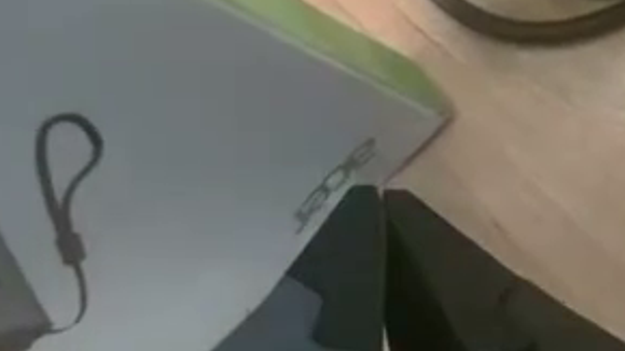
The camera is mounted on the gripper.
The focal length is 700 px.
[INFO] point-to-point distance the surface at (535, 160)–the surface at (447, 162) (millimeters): 14
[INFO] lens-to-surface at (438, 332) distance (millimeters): 78
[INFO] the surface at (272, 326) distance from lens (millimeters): 64
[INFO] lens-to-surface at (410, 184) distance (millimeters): 114
